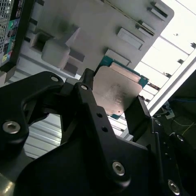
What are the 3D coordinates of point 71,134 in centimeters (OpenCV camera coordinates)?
(-1.5, 2.0, 9.2)

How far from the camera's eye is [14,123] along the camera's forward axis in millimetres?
63

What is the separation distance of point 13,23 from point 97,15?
0.151 metres

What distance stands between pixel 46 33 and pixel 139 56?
0.194m

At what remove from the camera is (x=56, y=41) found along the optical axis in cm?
20.3

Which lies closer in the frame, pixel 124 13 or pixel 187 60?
pixel 124 13

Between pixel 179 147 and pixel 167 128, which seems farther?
pixel 167 128

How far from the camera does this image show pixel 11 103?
71 mm

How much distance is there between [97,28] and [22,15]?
0.463ft

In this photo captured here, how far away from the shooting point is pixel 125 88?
14.0 centimetres

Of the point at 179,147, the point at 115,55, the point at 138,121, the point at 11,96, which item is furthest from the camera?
the point at 115,55

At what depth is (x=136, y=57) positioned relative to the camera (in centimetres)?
34.1

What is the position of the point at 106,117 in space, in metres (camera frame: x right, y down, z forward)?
(0.005, 0.011, 0.087)

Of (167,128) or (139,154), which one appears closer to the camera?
(139,154)

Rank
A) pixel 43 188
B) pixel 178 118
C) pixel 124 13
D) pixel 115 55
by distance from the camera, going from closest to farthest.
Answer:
1. pixel 43 188
2. pixel 124 13
3. pixel 115 55
4. pixel 178 118

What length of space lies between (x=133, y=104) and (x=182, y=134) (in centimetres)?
167.9

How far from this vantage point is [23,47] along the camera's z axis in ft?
1.133

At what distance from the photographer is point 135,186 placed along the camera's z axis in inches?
2.57

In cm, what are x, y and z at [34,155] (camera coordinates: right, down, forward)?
(-21.1, 19.3, 54.3)

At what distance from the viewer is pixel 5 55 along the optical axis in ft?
1.030

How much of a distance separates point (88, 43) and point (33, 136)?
33.2 cm

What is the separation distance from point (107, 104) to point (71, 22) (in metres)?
0.228

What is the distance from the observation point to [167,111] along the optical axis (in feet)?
4.504
